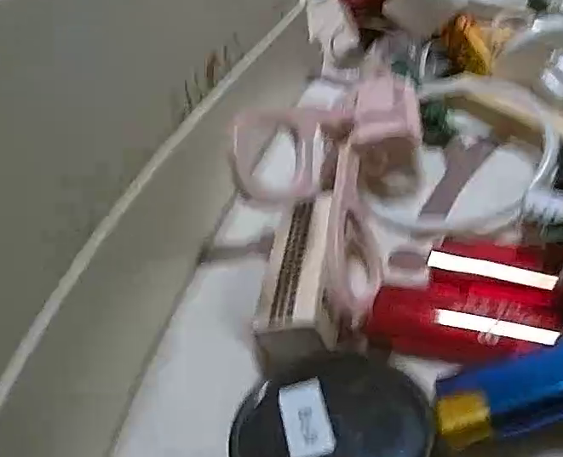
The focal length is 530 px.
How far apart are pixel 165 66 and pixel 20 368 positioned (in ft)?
0.341

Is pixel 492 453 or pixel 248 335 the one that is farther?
pixel 248 335

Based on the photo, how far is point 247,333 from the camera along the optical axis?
6.32 inches

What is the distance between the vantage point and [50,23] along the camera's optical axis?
0.114 meters

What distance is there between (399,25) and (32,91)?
21.6 cm

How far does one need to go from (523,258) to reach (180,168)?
0.376ft

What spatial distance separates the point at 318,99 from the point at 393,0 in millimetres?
69

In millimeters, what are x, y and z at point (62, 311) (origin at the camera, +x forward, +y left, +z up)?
(123, 56, -18)

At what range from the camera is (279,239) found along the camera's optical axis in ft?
0.542

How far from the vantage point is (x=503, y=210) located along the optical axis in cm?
16.8

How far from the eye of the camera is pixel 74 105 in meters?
0.128

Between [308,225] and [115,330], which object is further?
[308,225]

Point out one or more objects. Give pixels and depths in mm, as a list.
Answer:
- box (9, 175): 108 mm
- black tin (335, 452): 104 mm

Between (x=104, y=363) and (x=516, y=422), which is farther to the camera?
(x=104, y=363)

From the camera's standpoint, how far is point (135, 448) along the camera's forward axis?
0.452 ft

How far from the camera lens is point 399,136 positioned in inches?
7.48

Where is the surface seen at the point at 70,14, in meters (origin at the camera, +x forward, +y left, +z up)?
(0.121, 0.057, 0.057)

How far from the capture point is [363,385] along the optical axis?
0.383 ft
